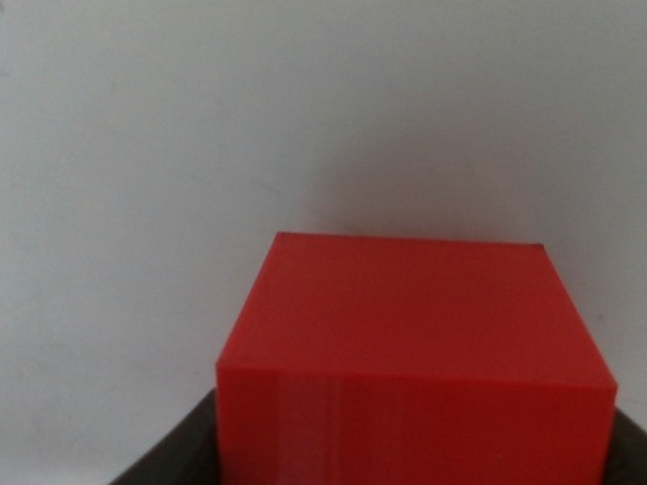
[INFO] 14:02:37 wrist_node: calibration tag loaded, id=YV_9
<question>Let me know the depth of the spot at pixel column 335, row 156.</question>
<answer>~0.146 m.</answer>
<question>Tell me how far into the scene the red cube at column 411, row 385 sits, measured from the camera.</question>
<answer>~0.093 m.</answer>
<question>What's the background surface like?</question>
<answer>Plain, pale grey-white</answer>
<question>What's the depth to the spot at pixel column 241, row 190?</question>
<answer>~0.150 m.</answer>
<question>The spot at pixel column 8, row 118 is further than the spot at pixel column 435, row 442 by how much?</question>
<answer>~0.057 m.</answer>
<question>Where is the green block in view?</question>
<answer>The block is red, at the bottom.</answer>
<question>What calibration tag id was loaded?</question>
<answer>The calibration tag id is YV_9.</answer>
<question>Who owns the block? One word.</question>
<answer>Unknown</answer>
